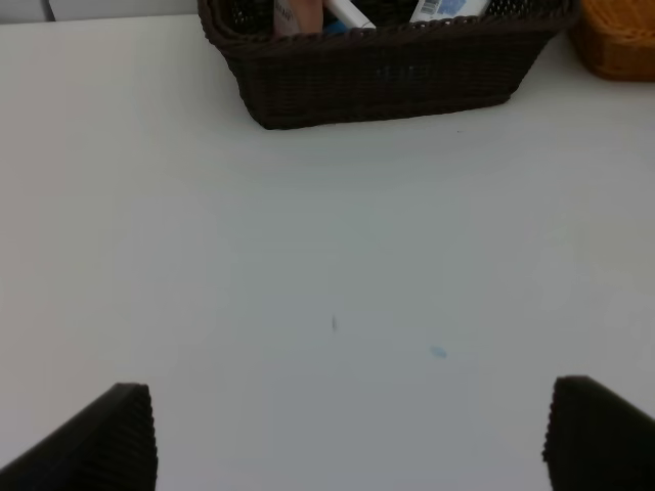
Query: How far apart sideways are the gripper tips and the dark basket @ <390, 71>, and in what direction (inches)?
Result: My estimate is 1.6in to the right.
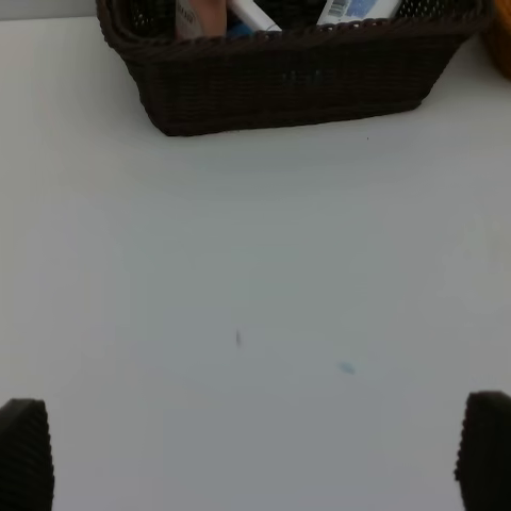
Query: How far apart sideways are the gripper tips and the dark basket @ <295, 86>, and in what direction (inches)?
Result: My estimate is 1.6in to the right.
